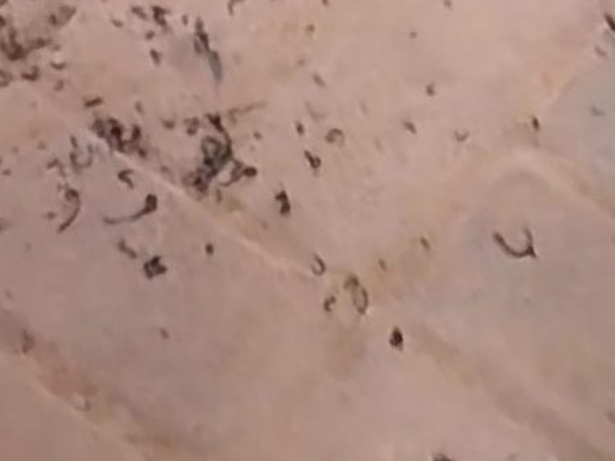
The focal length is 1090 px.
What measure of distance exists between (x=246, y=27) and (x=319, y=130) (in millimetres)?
59

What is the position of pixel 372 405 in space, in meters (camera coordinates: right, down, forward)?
(0.028, 0.074, 0.459)

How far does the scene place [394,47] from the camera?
0.497 m

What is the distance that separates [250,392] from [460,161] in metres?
0.137

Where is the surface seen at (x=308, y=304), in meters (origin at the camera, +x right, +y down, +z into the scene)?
(0.001, 0.032, 0.468)

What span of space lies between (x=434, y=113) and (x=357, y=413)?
0.137 m

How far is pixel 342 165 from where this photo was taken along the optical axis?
484mm

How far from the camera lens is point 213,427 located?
0.455 m

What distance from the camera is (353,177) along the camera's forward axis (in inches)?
19.02

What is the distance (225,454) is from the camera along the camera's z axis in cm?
45.8

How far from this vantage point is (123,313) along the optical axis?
0.464 meters

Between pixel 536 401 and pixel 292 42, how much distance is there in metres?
0.190

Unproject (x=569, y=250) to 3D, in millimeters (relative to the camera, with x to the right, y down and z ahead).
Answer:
(112, 9, 478)

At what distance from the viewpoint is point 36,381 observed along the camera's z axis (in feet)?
1.506

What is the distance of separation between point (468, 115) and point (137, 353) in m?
0.180

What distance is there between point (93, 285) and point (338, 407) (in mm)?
118

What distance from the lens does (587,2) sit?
1.654 ft

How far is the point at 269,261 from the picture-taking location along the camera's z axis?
18.65 inches
